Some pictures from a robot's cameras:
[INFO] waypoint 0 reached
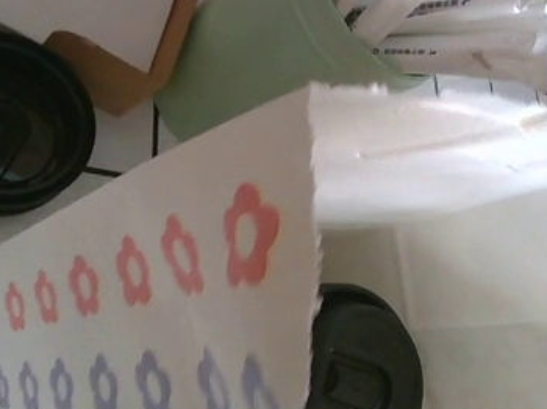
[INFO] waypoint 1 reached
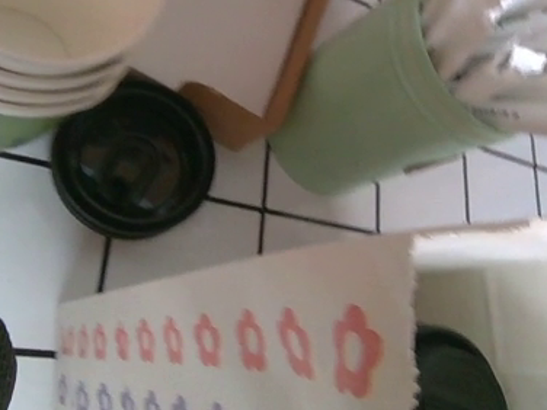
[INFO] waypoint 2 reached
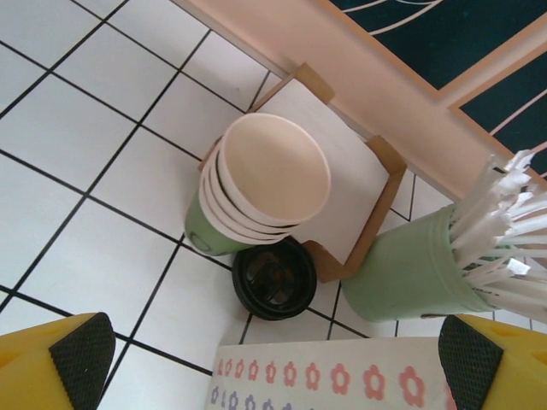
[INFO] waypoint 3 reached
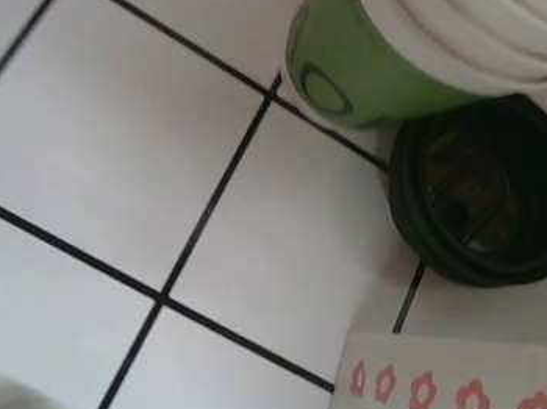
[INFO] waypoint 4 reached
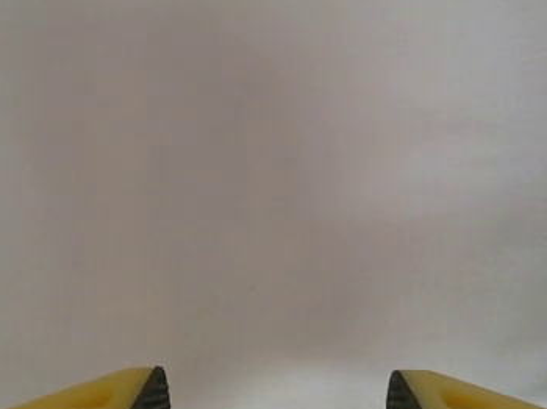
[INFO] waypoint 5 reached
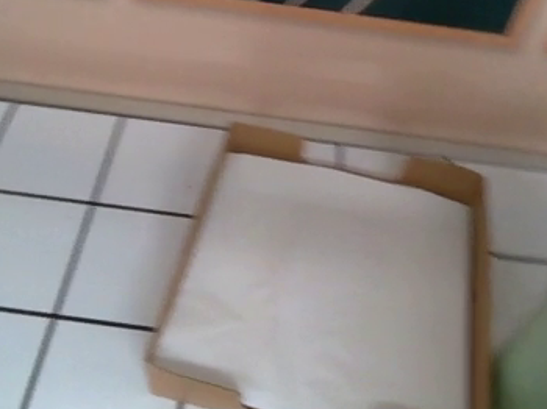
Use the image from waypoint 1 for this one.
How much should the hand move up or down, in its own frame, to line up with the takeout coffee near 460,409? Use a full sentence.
The vertical component of the takeout coffee near 460,409's offset from the gripper axis, in the wrist image, is 15.7cm down.
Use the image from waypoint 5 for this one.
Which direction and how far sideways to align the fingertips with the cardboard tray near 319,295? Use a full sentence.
Measured left/right from the fingertips, the cardboard tray near 319,295 sits 3.2cm to the right.
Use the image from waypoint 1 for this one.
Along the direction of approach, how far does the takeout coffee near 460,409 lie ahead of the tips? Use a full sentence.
The approach depth from the fingertips to the takeout coffee near 460,409 is about 11.2cm.
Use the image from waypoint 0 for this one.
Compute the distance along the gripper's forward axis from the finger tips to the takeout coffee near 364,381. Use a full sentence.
The takeout coffee near 364,381 lies ahead of the gripper tips, along the gripper axis, by 13.1cm.
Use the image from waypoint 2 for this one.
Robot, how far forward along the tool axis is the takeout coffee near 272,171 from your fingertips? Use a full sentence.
Along the tool axis, the takeout coffee near 272,171 sits beyond the tool tip by 21.5cm.
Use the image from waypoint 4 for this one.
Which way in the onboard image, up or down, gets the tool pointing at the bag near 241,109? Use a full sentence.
For the jaws to point directly at the bag near 241,109, the camera frame direction is up.
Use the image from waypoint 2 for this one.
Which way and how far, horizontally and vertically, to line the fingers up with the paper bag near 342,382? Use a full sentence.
The end effector points straight at the paper bag near 342,382 after shifting 3.3cm to the right and 8.0cm down.
